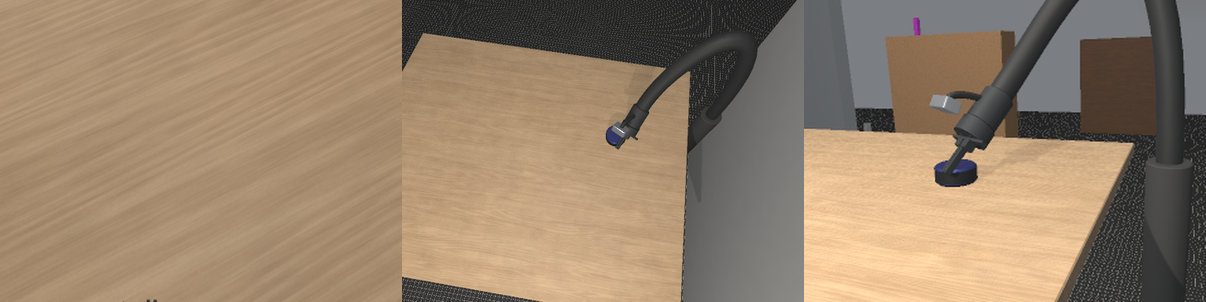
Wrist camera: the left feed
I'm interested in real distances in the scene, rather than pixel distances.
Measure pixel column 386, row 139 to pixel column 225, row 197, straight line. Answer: 6.2 centimeters
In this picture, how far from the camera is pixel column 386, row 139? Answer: 16.7 centimeters
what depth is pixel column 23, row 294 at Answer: 14.3 centimeters
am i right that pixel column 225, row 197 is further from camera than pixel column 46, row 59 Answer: no
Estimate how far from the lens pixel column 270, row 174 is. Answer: 16.1 centimeters
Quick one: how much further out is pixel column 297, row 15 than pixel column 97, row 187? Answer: 3.4 centimeters
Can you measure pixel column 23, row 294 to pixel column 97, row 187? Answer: 4.0 centimeters
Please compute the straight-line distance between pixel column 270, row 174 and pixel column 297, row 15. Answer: 7.3 centimeters
